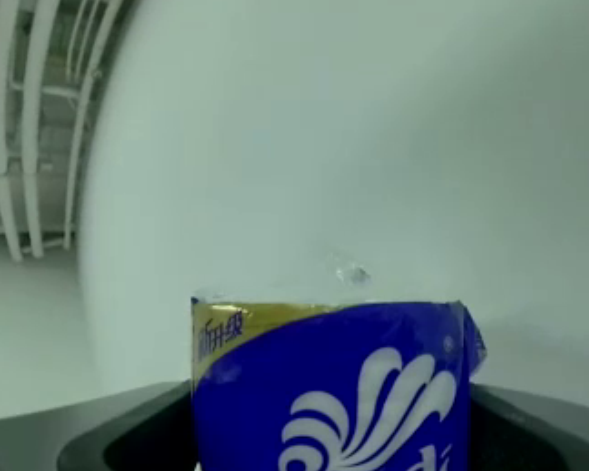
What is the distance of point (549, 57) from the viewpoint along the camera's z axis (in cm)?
9.3

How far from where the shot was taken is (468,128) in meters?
0.128

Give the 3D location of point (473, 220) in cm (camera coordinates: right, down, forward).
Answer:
(9.4, -0.8, 12.7)

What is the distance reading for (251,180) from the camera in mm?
264

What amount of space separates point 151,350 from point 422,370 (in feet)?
1.978

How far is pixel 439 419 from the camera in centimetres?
6.8

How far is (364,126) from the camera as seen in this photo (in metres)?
0.175

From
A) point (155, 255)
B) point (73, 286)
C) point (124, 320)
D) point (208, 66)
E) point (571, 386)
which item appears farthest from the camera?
point (73, 286)

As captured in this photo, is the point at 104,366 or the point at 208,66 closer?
the point at 208,66

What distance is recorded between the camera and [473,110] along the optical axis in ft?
0.410

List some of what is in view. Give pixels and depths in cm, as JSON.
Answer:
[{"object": "blue-wrapped toilet paper roll", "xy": [329, 464], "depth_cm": 6.4}]

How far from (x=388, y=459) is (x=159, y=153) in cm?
51.9

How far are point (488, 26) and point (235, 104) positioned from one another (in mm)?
246

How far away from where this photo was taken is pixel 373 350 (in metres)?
0.070

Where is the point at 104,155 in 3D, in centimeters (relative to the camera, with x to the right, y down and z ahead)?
(-71.7, -30.1, 93.3)

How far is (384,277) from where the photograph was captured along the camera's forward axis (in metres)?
0.165

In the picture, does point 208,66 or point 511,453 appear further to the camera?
point 208,66

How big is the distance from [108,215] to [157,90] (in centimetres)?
51.7
